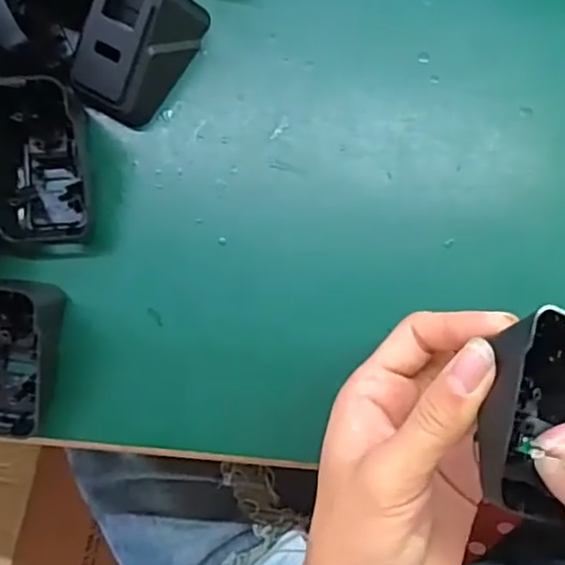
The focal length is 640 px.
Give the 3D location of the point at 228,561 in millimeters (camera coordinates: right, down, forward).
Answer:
(-31, 174, 405)

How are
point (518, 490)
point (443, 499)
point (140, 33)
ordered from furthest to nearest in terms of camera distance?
1. point (140, 33)
2. point (443, 499)
3. point (518, 490)

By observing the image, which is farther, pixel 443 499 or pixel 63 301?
pixel 63 301

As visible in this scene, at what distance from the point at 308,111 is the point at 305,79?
0.056 feet

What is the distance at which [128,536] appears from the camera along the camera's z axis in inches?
16.73

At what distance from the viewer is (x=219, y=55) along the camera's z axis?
1.067 feet

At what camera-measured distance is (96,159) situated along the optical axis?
0.326 meters

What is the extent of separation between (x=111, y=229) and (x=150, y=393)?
0.264ft

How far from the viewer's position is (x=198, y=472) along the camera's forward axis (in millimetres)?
417

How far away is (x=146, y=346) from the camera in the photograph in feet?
1.020

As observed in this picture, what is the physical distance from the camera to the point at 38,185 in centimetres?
32.5

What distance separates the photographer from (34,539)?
26.01 inches

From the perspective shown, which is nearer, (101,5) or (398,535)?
(398,535)

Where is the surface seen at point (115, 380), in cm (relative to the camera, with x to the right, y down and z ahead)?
(-7.4, 4.5, 31.1)

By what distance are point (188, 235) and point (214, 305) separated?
36mm

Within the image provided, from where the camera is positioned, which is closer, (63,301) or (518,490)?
(518,490)

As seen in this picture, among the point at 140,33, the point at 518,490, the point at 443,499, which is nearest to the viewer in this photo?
the point at 518,490

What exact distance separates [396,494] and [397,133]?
17.4 cm

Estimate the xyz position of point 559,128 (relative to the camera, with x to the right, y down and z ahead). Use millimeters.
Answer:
(141, -78, 303)

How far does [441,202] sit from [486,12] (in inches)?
3.99

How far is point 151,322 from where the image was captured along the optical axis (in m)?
0.312

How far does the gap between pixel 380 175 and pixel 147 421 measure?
15.9cm

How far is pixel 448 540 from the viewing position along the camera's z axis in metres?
0.248
